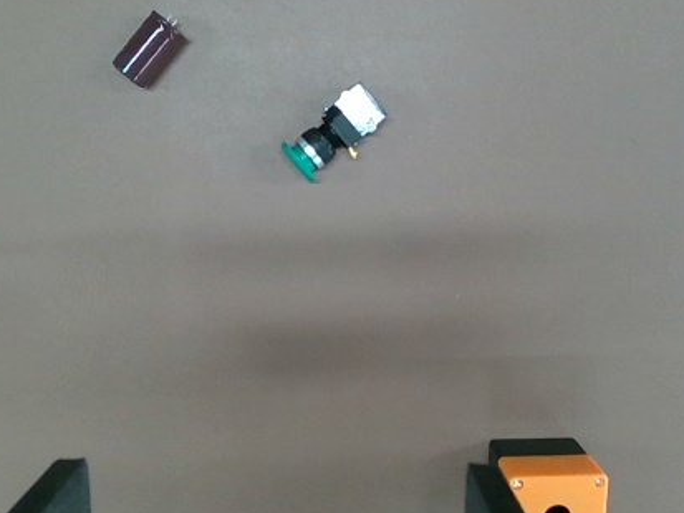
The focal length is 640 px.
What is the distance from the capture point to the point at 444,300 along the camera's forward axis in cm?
53.6

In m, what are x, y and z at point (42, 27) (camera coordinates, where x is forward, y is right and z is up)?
(0.483, -0.232, 0.177)

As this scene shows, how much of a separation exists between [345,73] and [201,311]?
0.226m

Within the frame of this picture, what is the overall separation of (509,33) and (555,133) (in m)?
0.086

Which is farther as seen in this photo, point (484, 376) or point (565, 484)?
point (484, 376)

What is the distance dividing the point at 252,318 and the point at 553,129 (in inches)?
11.33

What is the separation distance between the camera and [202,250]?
521mm

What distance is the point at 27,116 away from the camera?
495mm

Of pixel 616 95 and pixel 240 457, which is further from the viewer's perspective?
pixel 240 457

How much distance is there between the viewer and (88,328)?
0.530 metres

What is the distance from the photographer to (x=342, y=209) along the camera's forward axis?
518mm

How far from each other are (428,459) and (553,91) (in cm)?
32.6

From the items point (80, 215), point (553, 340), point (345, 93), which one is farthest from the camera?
point (553, 340)

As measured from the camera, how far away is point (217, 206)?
514 millimetres

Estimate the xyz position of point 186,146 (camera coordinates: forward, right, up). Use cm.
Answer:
(50.4, -12.4, 8.7)

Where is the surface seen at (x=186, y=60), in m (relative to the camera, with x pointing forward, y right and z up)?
(0.491, -0.121, 0.153)

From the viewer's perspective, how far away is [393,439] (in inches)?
22.02

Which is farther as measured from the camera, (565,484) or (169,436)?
(169,436)

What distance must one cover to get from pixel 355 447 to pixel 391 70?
31.8 cm

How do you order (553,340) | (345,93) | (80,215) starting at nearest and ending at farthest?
(345,93) < (80,215) < (553,340)

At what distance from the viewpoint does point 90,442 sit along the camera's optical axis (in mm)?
551

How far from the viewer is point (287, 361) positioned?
0.542 m

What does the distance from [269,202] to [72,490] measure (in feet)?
1.271
